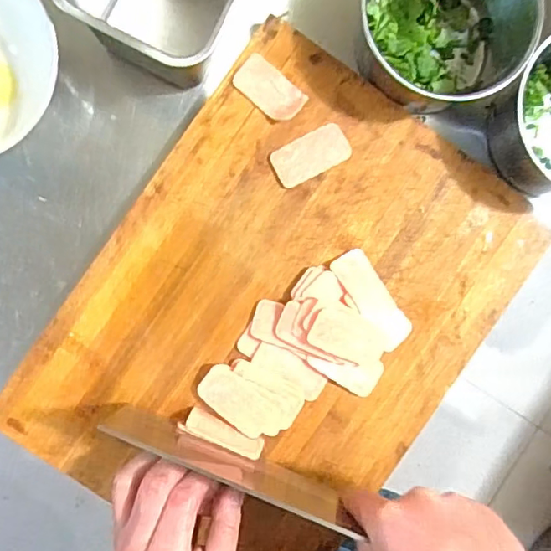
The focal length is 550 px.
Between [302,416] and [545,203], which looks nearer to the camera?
[302,416]

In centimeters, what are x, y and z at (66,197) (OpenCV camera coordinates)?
(-17.5, -6.6, 46.1)

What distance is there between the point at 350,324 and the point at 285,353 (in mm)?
59

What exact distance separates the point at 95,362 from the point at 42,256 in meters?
0.100

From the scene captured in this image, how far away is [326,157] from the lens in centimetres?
44.6

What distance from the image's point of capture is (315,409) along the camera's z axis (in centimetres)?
45.5

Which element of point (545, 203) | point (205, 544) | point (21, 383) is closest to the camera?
point (205, 544)

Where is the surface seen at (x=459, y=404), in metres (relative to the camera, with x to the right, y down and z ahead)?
(0.455, 0.320, 1.363)

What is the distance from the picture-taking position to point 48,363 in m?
0.444

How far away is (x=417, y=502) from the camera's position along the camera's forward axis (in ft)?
1.122

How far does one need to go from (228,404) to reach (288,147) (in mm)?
211

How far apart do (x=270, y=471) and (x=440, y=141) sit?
1.000ft

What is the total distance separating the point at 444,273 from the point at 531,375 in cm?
104.3

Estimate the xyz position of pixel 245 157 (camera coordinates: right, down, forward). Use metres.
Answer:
(-0.024, -0.096, 0.447)

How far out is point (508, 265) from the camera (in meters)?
0.458

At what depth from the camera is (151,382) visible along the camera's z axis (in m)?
0.450

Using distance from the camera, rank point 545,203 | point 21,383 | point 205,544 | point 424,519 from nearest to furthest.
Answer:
1. point 424,519
2. point 205,544
3. point 21,383
4. point 545,203

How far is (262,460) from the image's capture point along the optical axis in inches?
17.90

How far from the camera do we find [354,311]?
43.6 centimetres

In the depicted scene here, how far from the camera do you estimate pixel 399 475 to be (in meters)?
1.362

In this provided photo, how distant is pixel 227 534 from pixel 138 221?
0.814ft

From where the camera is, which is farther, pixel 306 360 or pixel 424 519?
pixel 306 360

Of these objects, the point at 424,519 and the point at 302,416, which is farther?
the point at 302,416
